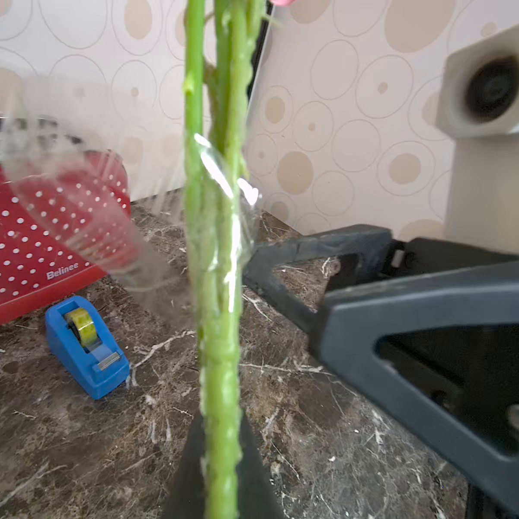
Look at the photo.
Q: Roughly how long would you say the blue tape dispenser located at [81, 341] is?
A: Roughly 12.3 cm at its longest.
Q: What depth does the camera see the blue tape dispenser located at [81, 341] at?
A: 34.8 cm, roughly.
